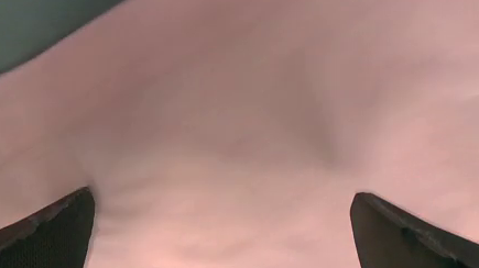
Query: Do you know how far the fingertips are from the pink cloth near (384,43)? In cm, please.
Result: 7.7
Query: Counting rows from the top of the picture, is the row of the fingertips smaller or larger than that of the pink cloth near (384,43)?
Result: larger
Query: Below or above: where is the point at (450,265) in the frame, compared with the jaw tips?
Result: below
